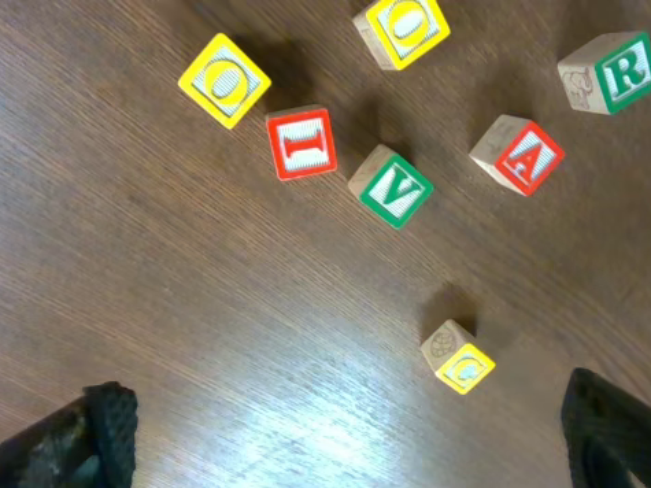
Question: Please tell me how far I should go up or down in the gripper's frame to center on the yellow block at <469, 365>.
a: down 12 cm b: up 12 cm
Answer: a

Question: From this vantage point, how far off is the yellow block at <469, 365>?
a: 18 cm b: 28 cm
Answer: b

